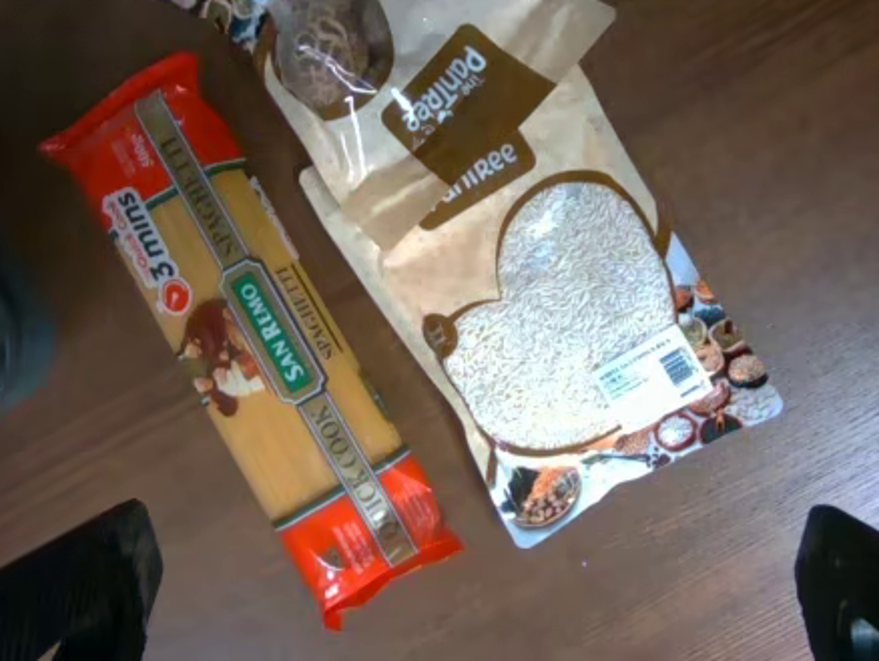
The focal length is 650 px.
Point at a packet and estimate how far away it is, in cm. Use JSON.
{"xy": [149, 151], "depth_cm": 34.2}
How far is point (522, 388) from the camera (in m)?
0.333
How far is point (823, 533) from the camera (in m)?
0.088
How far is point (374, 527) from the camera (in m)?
0.339
